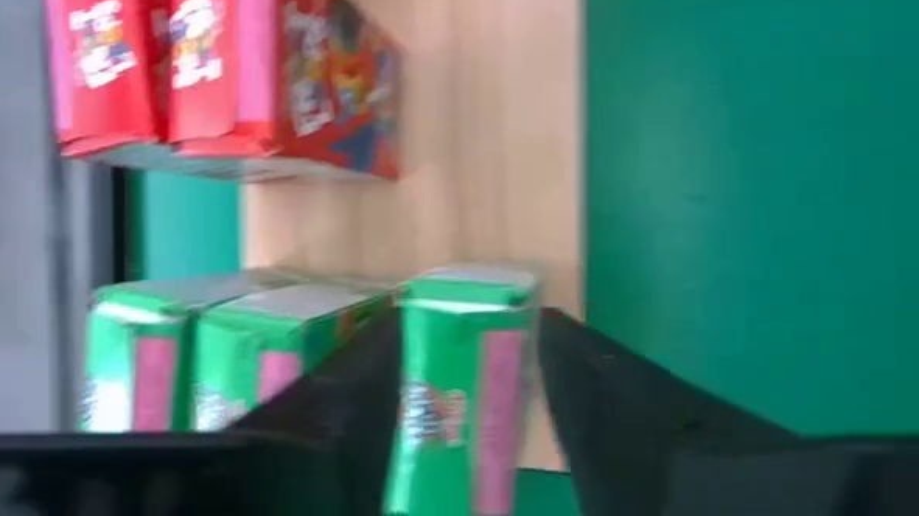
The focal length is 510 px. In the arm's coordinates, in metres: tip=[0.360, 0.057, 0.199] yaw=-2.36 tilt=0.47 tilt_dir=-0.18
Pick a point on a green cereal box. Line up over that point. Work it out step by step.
Green cereal box: pixel (468, 303)
Going straight down, the gripper lands at: (494, 313)
Error right in the picture ≈ -0.006 m
Error up in the picture ≈ 0.002 m
Picture right, in the arm's axes = (cos(yaw), sin(yaw)) = (cos(-2.36), sin(-2.36)) = (-0.710, -0.704)
Picture up, in the arm's axes = (-sin(yaw), cos(yaw)) = (0.704, -0.710)
Move = error right · picture right + error up · picture up = -0.006 · (-0.710, -0.704) + 0.002 · (0.704, -0.710) = (0.006, 0.003) m
Target = tip + move = (0.360, 0.057) + (0.006, 0.003) = (0.366, 0.060) m
Length of the move = √(0.006² + 0.003²) = 0.007 m
Already lined up (within 0.02 m)? 0.007 < 0.02, so yes
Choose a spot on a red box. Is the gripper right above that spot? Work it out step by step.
Red box: pixel (285, 80)
Going straight down, the gripper lands at: (494, 313)
Error right in the picture ≈ -0.069 m
Error up in the picture ≈ 0.074 m
Picture right, in the arm's axes = (cos(yaw), sin(yaw)) = (cos(-2.36), sin(-2.36)) = (-0.710, -0.704)
Picture up, in the arm's axes = (-sin(yaw), cos(yaw)) = (0.704, -0.710)
Move = error right · picture right + error up · picture up = -0.069 · (-0.710, -0.704) + 0.074 · (0.704, -0.710) = (0.101, -0.004) m
Target = tip + move = (0.360, 0.057) + (0.101, -0.004) = (0.461, 0.053) m
Length of the move = √(0.101² + (-0.004)²) = 0.101 m
Lined up (within 0.02 m)? 0.101 ≥ 0.02, so no
